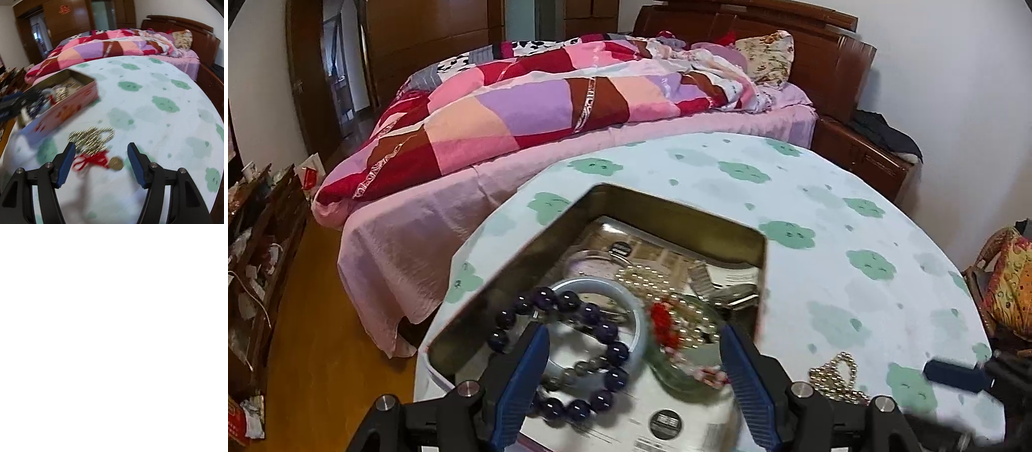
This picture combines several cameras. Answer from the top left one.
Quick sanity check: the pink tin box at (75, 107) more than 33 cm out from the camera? nope
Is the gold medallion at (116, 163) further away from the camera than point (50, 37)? nope
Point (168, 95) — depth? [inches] 9.6
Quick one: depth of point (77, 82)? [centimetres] 30.3
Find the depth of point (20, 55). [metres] 1.751
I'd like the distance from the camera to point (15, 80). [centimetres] 129.2
